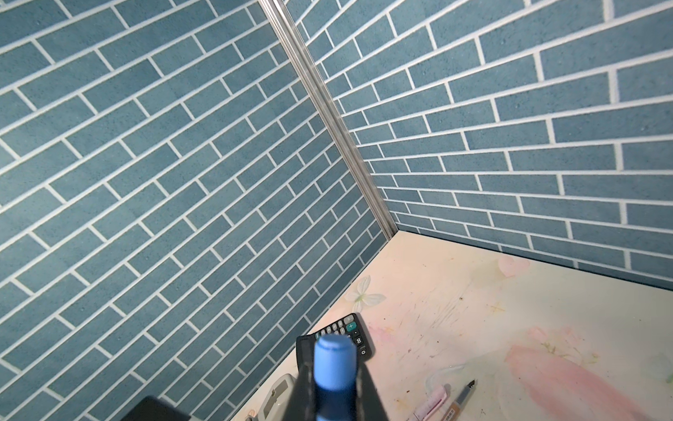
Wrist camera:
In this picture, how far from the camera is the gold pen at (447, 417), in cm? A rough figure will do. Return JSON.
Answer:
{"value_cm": 38}
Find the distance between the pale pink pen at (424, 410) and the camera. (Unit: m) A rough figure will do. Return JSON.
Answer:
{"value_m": 0.40}
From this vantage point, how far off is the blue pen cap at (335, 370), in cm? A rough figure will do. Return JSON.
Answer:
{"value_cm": 8}
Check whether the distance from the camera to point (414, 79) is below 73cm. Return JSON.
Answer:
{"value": true}
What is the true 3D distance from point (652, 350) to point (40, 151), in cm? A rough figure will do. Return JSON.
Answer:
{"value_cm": 90}
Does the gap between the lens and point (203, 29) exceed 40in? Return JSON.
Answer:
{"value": false}
